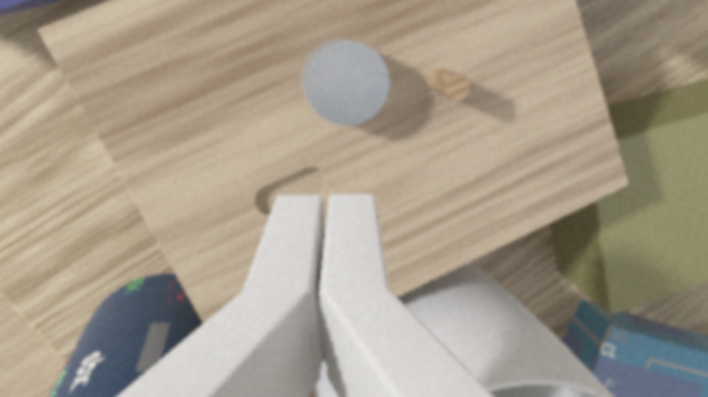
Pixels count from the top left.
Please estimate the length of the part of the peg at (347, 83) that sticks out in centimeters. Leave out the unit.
1.4
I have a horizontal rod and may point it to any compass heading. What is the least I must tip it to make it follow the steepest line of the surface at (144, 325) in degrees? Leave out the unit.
90
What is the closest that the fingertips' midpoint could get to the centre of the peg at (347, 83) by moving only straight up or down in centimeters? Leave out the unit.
2.6
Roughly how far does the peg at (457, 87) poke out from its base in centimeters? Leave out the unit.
1.8
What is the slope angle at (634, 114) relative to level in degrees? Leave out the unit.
90
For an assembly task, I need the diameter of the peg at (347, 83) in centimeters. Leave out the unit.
2.2
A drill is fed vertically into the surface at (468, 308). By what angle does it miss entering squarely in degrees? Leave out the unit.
89
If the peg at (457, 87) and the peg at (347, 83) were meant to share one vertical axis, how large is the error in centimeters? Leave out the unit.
2.9
